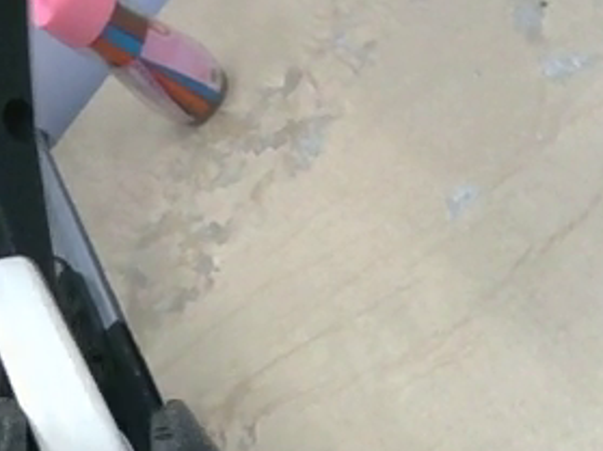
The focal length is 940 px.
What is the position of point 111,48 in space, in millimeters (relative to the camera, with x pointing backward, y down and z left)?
(-536, -101, 109)

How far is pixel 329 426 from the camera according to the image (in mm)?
422

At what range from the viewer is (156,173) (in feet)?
1.972

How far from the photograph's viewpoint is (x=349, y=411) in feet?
1.373

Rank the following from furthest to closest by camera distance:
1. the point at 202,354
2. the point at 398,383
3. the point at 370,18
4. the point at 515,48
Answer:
the point at 370,18 → the point at 202,354 → the point at 515,48 → the point at 398,383

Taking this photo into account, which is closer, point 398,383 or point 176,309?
point 398,383

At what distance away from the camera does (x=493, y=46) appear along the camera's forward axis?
18.27 inches

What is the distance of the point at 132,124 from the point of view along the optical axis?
0.646 meters

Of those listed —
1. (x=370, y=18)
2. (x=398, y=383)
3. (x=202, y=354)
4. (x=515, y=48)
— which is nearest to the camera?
(x=398, y=383)

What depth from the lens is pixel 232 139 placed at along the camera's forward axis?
565 millimetres

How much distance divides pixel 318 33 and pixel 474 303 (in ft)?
0.705

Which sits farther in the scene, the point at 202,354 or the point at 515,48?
the point at 202,354

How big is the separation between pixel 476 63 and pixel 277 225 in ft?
0.402

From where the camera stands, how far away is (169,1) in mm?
687

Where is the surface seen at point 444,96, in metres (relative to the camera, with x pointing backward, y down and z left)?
(-0.469, -0.059, -0.063)

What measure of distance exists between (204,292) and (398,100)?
0.464 feet

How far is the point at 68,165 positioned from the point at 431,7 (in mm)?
299

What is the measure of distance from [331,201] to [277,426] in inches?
4.61

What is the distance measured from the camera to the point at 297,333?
45.9 centimetres

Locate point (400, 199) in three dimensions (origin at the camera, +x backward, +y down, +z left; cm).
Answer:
(-45.6, -1.1, -4.3)

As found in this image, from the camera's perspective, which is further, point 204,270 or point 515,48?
point 204,270

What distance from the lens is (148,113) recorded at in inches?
25.19

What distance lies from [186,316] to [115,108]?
0.216m
